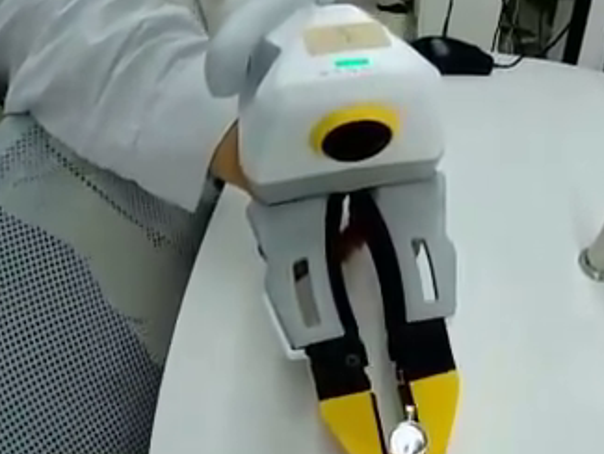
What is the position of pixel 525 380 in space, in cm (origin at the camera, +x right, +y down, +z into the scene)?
(11.2, 7.5, 16.5)

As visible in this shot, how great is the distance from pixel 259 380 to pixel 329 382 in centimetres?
6.3

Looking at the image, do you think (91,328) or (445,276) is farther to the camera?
(91,328)

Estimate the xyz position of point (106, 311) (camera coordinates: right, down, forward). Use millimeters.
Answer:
(-129, 47, 232)

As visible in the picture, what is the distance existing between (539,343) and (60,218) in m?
0.297

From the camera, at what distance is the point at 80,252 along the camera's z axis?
0.228 metres

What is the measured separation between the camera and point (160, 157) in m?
0.231

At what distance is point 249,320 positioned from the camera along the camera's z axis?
0.224 meters

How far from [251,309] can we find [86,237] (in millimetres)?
123

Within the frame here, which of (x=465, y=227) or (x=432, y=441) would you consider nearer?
(x=432, y=441)

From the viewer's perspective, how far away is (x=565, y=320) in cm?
18.3

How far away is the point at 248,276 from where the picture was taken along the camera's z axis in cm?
24.8

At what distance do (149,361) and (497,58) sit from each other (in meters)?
0.497

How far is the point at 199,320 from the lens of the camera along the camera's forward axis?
232mm

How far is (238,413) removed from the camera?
18.6 cm

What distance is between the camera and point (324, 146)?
0.394ft

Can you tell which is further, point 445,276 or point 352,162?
point 445,276

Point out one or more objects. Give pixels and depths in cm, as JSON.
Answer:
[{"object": "pin", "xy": [406, 443], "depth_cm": 11.7}]
